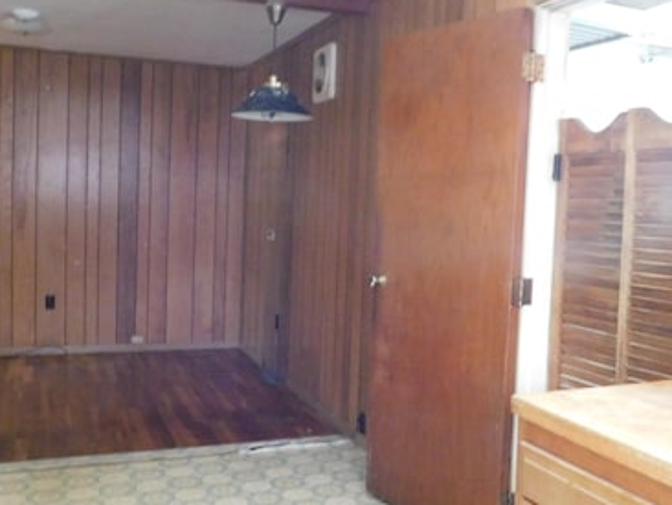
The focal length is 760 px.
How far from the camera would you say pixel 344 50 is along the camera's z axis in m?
4.35

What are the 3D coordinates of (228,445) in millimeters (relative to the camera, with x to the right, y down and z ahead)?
(-555, 1001, 3940)

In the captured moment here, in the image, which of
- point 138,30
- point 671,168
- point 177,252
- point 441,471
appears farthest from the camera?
point 177,252

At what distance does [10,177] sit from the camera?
604 centimetres

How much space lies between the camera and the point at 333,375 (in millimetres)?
4484

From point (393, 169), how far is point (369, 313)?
2.94 feet

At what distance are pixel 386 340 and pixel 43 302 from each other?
3857 mm

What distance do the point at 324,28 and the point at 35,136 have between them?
8.97 feet

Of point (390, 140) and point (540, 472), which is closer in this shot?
point (540, 472)

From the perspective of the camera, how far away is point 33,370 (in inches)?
219

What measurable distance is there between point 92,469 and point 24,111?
138 inches

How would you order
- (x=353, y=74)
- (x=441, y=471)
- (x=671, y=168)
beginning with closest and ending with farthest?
(x=671, y=168)
(x=441, y=471)
(x=353, y=74)

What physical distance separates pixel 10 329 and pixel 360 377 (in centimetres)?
339

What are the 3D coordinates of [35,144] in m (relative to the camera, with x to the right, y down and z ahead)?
(-2.35, -0.85, 6.08)

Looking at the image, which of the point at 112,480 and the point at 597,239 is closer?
the point at 597,239

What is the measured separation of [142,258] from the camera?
640cm

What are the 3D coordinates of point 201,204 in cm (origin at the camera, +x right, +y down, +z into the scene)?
(-114, -40, 652)

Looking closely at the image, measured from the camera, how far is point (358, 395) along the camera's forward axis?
4098 mm

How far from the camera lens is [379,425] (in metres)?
3.32

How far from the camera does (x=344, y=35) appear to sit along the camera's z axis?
4335 millimetres

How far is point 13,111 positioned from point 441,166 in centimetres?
427

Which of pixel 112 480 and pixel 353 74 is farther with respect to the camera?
pixel 353 74

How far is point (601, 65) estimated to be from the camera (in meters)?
4.68
